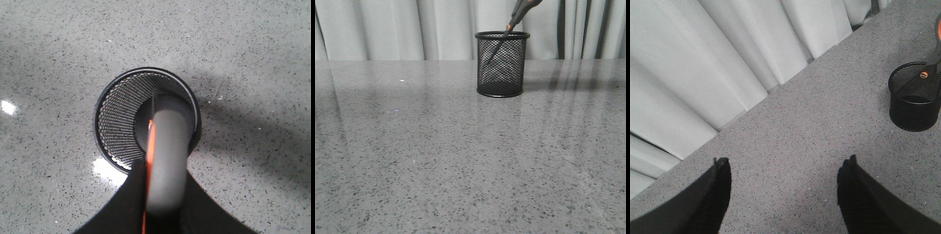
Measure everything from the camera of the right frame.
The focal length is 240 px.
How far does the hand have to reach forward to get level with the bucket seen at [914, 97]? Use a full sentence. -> Only counting the approach direction, the bucket seen at [914, 97] is forward of the fingertip plane by 33.6 cm.
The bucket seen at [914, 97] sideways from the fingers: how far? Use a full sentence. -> The lateral offset of the bucket seen at [914, 97] from the gripper fingertips is 24.9 cm to the right.
